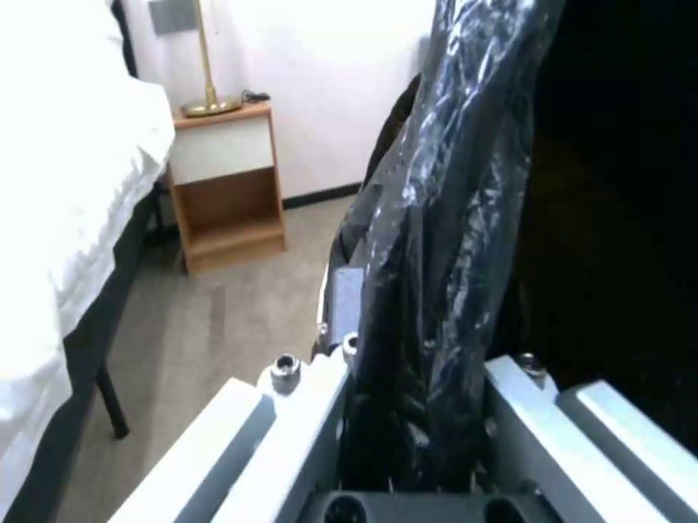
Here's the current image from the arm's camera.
Depth-wise, the spot at (78, 312) or the spot at (32, 354): which comes first? Answer: The spot at (32, 354) is nearer the lens.
Estimate how far from the lens the spot at (252, 329) is. Answer: 1.115 m.
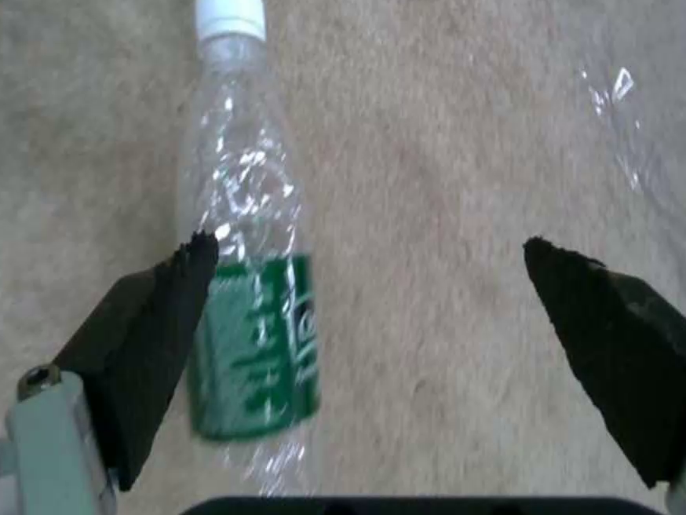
Depth-wise, the spot at (10, 208) or the spot at (630, 50): which comes first? Answer: The spot at (10, 208) is nearer the lens.
Estimate how far from the lens the spot at (377, 195) is. Answer: 0.262 m.
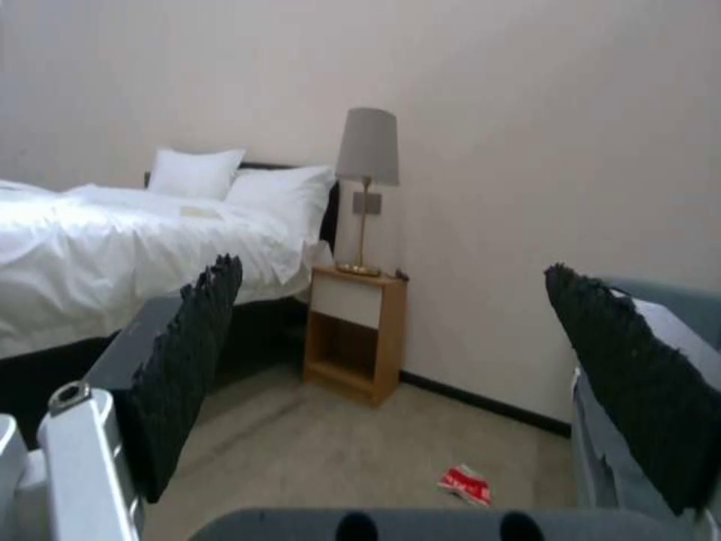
Depth-wise, the spot at (279, 393) or the spot at (39, 155): which comes first? Answer: The spot at (279, 393) is nearer the lens.
Estimate how far from the lens the spot at (527, 91) is. Answer: 1.737 m.
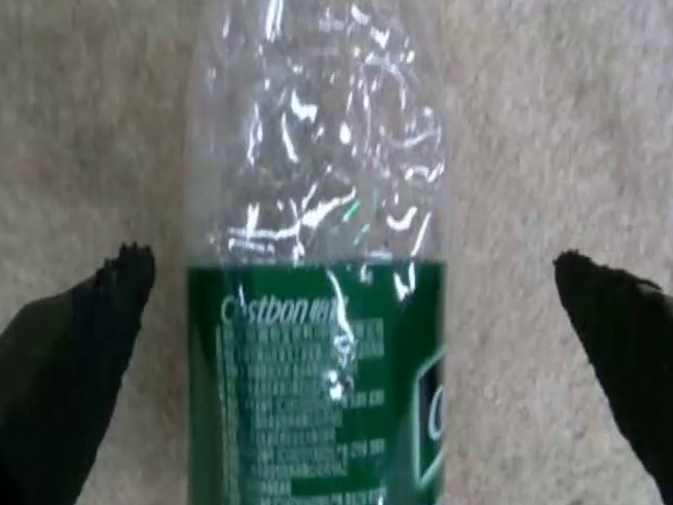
Estimate how far from the lens the spot at (458, 286) is. Answer: 0.184 m.
